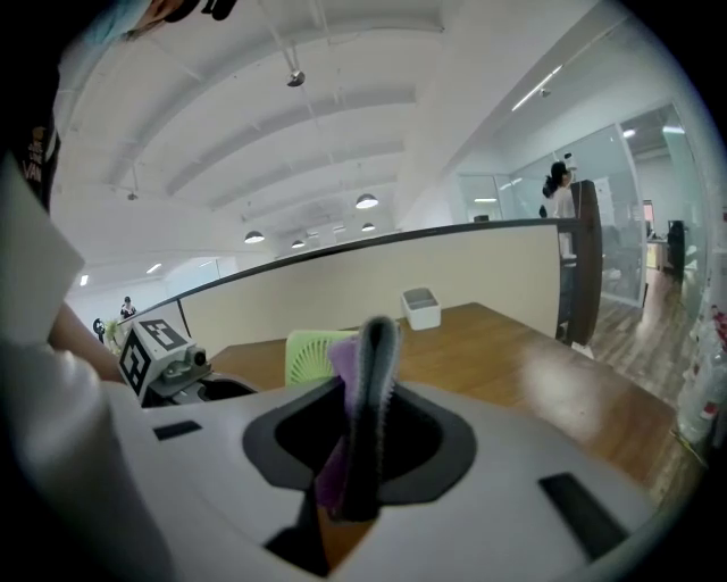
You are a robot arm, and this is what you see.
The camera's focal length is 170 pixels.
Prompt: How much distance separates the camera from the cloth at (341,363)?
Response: 100 millimeters

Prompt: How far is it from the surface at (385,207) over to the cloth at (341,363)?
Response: 5907 millimeters

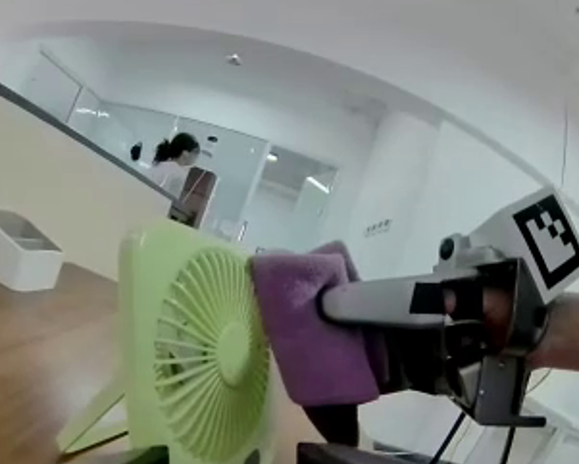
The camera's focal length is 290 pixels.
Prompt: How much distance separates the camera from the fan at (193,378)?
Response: 112 millimeters

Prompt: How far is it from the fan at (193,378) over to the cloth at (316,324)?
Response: 94 millimeters

